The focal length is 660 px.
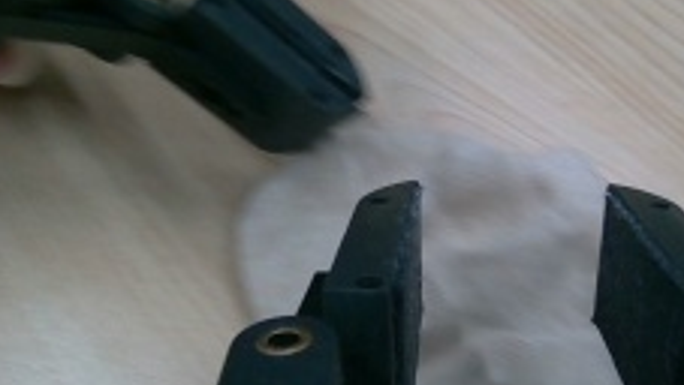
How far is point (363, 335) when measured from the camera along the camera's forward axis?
0.072 m

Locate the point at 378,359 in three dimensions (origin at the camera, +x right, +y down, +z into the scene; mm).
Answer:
(4, 18, 72)

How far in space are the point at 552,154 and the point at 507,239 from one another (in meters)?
0.033

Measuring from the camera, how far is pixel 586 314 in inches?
5.18

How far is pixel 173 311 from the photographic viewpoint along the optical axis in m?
0.152

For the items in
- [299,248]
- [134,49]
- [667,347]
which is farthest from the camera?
[299,248]

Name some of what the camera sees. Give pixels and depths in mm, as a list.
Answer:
- sock (498, 308): 135 mm

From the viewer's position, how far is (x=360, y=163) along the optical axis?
0.169 m

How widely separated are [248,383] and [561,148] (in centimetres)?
13.0

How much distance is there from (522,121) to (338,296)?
12.1cm

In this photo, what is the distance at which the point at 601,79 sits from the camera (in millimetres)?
185

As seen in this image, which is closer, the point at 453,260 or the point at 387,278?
the point at 387,278

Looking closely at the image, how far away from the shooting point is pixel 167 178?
0.576 ft

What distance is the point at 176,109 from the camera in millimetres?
189

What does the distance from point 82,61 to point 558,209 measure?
14.0 centimetres

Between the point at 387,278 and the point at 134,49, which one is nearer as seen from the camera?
the point at 387,278

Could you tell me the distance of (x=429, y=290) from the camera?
0.143 meters

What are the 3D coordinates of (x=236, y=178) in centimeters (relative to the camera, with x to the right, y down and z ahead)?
(-2.6, -0.3, 17.3)
